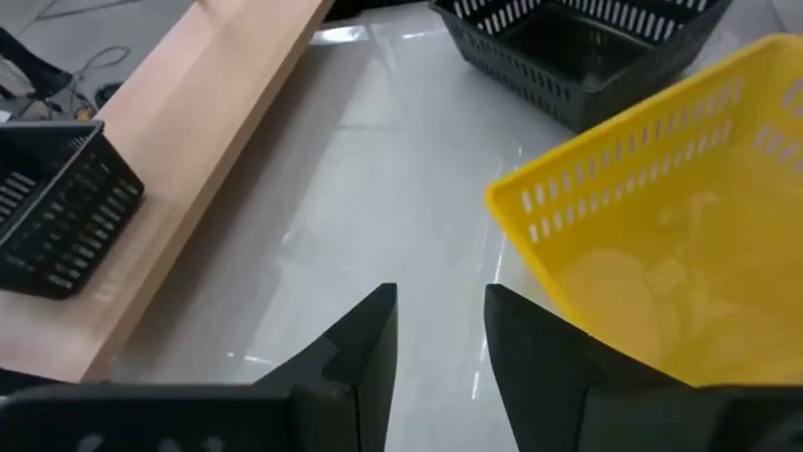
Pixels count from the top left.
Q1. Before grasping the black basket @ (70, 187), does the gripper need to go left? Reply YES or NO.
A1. YES

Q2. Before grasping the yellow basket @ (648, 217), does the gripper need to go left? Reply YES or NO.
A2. NO

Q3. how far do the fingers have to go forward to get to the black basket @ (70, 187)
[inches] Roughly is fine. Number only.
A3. 5

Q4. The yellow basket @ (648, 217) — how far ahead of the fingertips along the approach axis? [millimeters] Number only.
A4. 113

